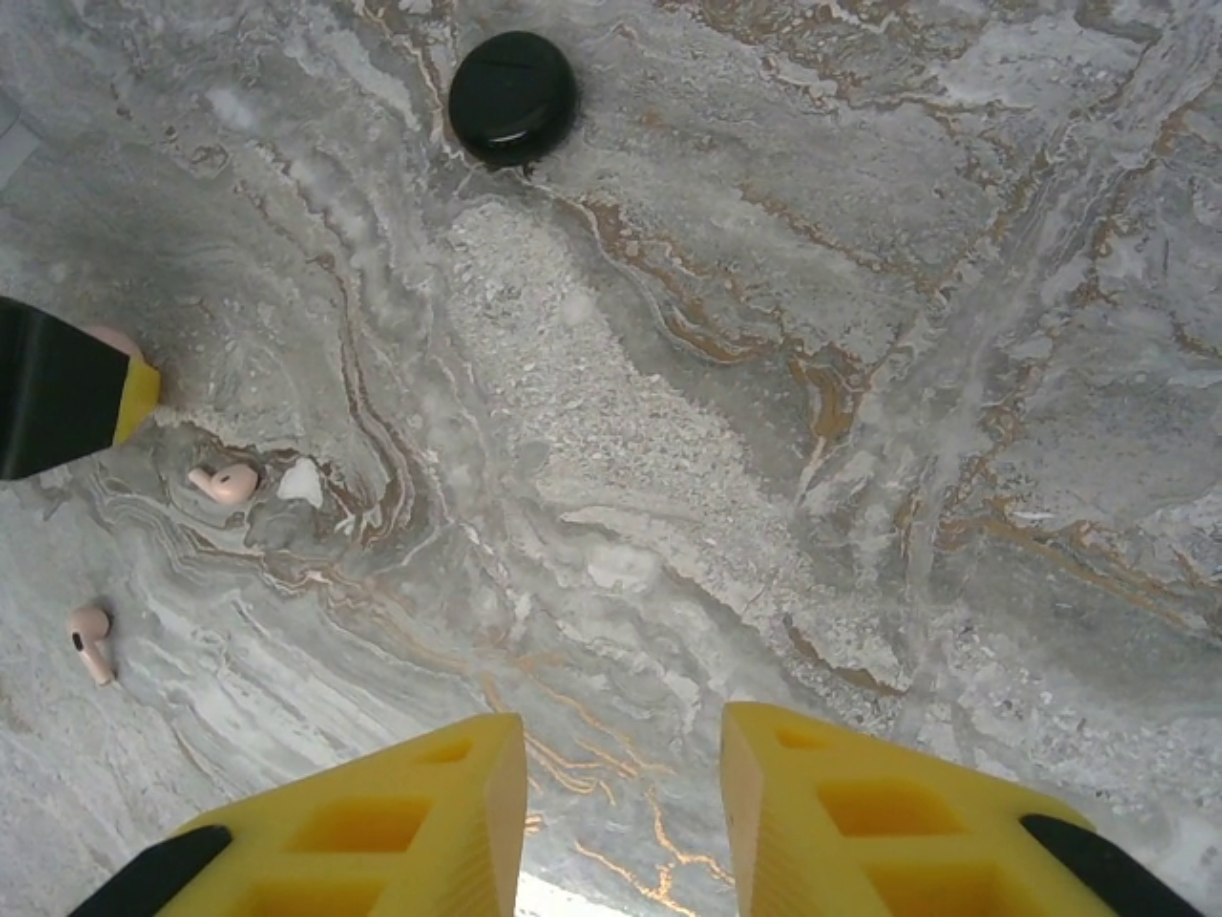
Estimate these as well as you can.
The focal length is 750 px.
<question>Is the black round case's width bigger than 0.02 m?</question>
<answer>yes</answer>
